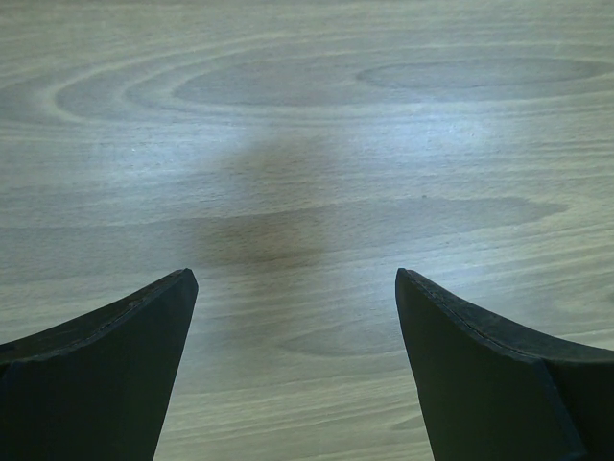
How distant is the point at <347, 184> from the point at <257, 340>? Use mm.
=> The 3D distance between the point at <257, 340> and the point at <347, 184> comes to 104 mm.
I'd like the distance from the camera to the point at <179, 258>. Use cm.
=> The point at <179, 258> sits 20.5 cm from the camera.
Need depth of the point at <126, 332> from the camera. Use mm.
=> The depth of the point at <126, 332> is 96 mm.
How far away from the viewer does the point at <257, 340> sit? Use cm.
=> In this image, the depth of the point at <257, 340> is roughly 21.9 cm.
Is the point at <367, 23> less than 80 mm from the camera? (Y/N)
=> N
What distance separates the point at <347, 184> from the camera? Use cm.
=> The distance from the camera to the point at <347, 184> is 20.9 cm.
